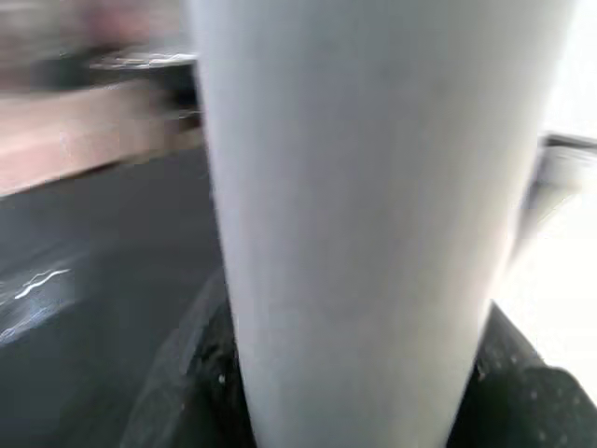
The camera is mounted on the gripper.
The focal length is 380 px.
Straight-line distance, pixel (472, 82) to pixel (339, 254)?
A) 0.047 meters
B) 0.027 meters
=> B
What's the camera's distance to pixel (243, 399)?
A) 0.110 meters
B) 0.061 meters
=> B
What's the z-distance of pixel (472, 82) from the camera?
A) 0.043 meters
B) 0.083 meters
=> A
